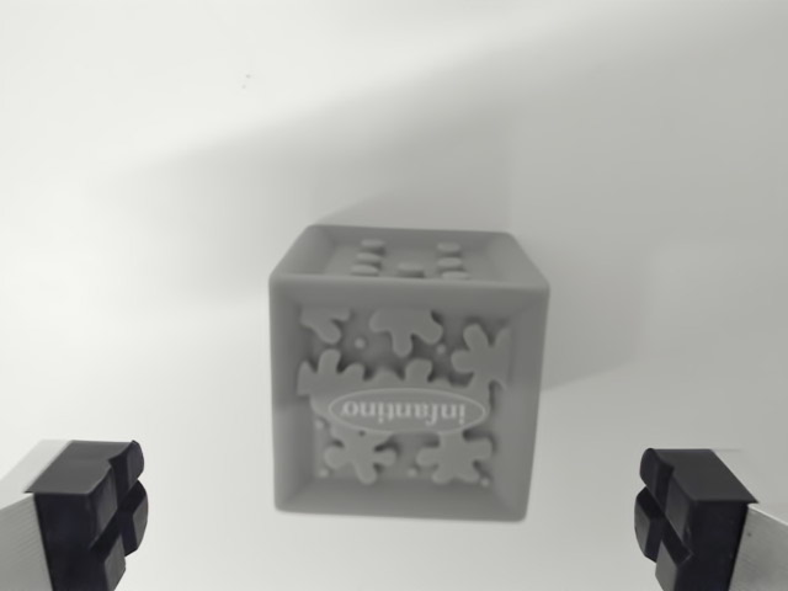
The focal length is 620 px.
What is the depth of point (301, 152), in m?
0.163
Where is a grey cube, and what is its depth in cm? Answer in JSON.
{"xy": [409, 331], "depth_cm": 12.6}
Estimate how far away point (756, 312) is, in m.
0.176
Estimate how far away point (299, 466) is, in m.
0.135
